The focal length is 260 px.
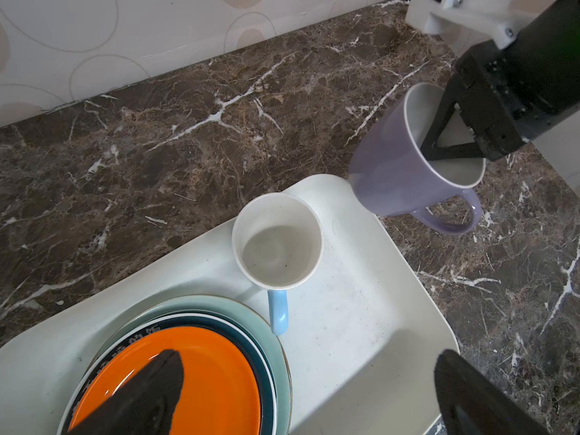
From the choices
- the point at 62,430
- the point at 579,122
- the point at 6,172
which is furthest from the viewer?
the point at 579,122

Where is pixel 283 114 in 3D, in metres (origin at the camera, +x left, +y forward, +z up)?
(0.008, 0.405, 0.150)

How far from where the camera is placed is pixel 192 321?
10.56 inches

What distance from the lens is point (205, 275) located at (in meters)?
0.313

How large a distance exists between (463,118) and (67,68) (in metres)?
0.448

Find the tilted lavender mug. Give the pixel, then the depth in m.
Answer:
(394, 174), 0.206 m

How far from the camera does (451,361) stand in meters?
0.082

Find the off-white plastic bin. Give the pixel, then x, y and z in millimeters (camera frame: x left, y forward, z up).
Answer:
[362, 326], at (-93, 321, -128)

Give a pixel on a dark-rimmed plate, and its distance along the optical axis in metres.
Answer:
(266, 370), 0.263 metres

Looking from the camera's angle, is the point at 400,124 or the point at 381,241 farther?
the point at 381,241

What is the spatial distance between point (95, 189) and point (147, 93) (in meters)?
0.146

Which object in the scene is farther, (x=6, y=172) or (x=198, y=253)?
(x=6, y=172)

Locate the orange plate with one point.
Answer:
[214, 386]

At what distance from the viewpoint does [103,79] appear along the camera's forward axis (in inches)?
14.78

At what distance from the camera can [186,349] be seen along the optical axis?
253mm

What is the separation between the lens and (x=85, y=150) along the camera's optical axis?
345 mm

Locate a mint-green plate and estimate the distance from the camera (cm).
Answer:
(276, 347), 27.9 cm

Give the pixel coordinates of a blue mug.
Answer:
(278,250)

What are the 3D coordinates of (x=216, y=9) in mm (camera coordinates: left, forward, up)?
(105, 385, 284)

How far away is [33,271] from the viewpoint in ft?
0.975

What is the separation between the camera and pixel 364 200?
0.820 ft

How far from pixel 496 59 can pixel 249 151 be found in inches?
11.44
